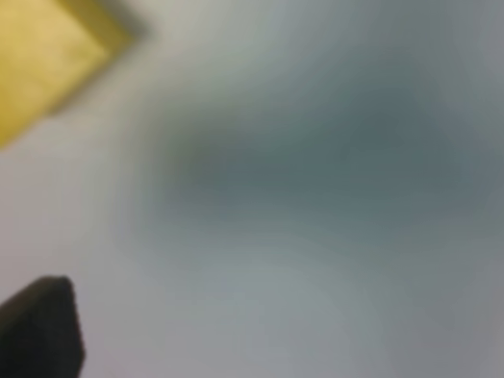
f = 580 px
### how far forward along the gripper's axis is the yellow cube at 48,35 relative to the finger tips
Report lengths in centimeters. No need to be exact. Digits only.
8

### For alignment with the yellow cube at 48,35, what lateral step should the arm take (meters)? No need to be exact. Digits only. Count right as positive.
-0.07

